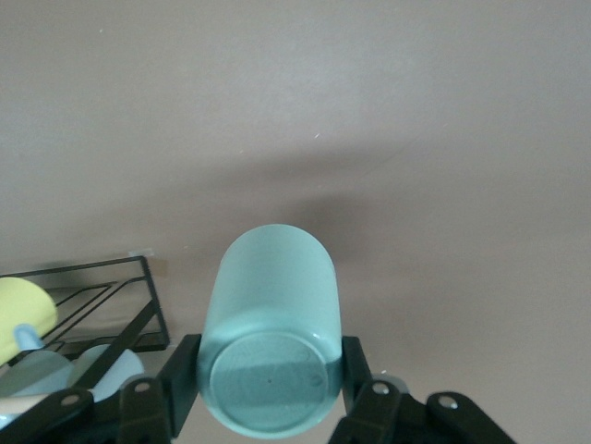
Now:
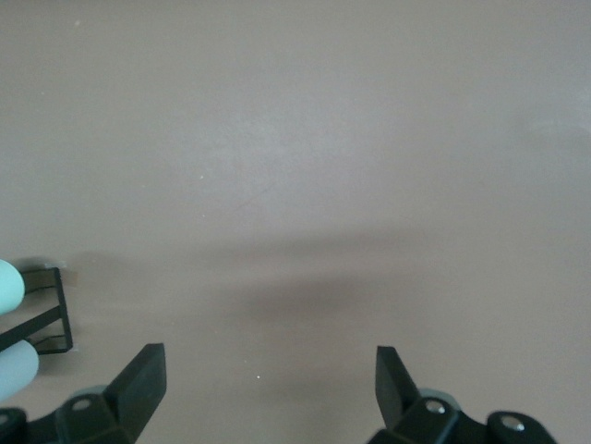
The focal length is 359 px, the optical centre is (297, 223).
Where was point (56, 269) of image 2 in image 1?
[142, 258]
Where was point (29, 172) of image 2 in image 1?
[95, 140]
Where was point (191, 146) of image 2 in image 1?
[301, 92]
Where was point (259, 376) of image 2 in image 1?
[385, 369]
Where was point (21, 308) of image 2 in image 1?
[109, 302]
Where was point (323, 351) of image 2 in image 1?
[464, 341]
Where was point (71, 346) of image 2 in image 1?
[168, 341]
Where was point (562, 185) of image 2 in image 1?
out of view
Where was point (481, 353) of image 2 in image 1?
out of view
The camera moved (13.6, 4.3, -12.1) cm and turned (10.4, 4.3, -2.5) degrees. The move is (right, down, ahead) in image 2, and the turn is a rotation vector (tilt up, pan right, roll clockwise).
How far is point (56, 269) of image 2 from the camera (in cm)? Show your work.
In image 1: (142, 258)
Lens distortion: small
With the camera's turn undone = (142, 258) rotated by (-10.4, -4.3, 2.5) degrees = (100, 320)
Parallax in y = 320 - 269 = 51 px
Pixels from centre = 320 - 223 = 97 px
Depth = (focal length * move down - pixels from centre * move ahead) / parallax = (359 * 4.3 - 97 * (-12.1)) / 51 = (1543.7 - (-1173.7)) / 51 = 2717.4 / 51 = 53.3 cm
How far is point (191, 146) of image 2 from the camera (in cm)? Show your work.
In image 1: (301, 92)
Lens distortion: small
With the camera's turn undone = (301, 92) rotated by (-10.4, -4.3, 2.5) degrees = (278, 162)
Parallax in x = 278 - 191 = 87 px
Pixels from centre = 278 - 297 = -19 px
Depth = (focal length * move right - pixels from centre * move ahead) / parallax = (359 * 13.6 - (-19) * (-12.1)) / 87 = (4882.4 - 229.9) / 87 = 4652.5 / 87 = 53.5 cm
